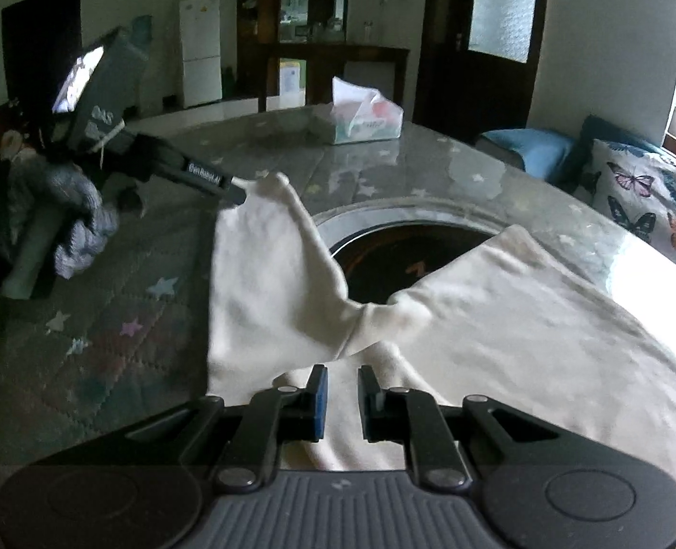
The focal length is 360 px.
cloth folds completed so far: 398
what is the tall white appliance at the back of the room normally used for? it's normally used for keeping food and drinks cold.
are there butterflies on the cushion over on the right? yes, there are
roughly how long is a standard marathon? about 42 kilometres
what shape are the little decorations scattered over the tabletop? they're shaped like stars.
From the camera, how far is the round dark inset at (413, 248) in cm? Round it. 32
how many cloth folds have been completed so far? 398 folds
